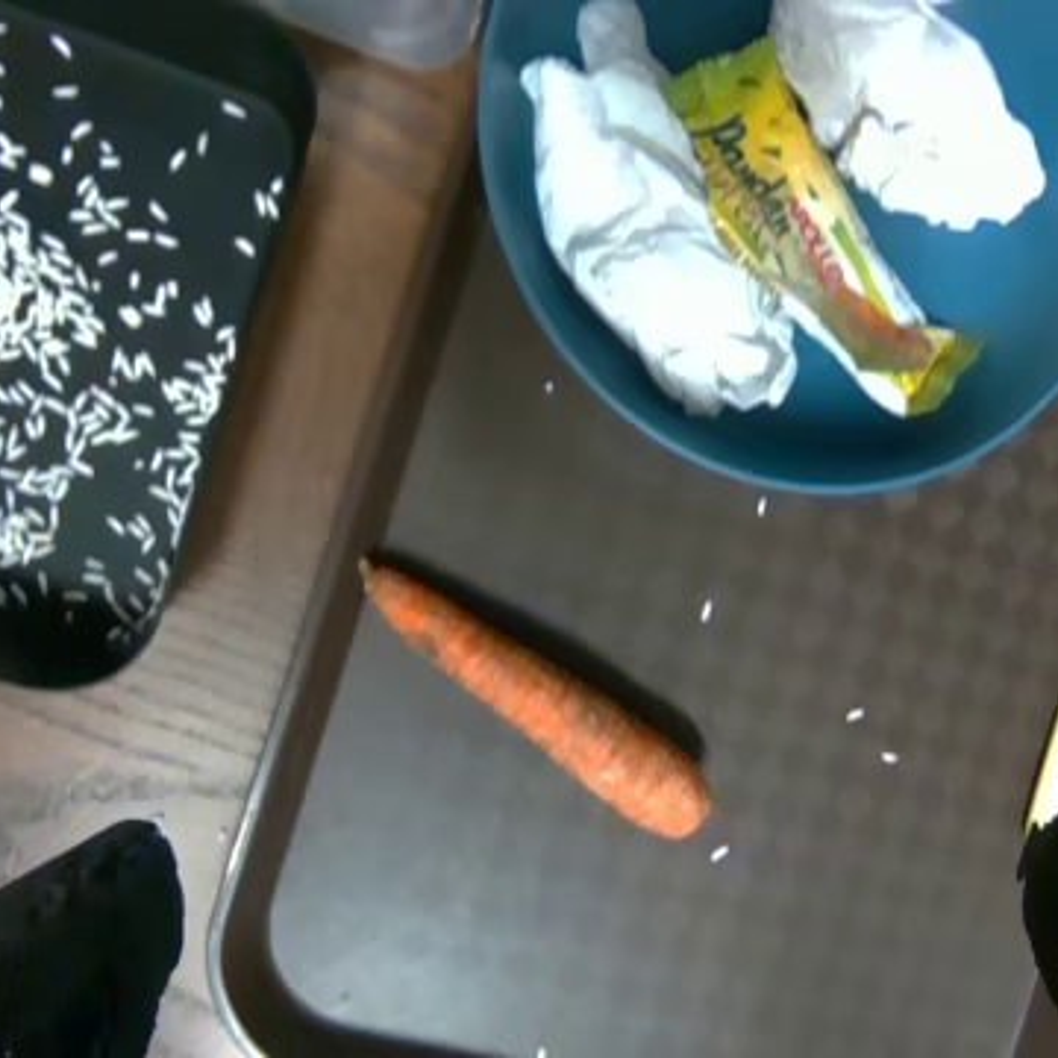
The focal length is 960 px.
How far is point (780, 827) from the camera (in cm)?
32.5
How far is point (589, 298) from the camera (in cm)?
29.1
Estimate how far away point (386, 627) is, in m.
0.296
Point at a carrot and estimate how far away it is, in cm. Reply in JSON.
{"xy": [609, 750], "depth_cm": 28.8}
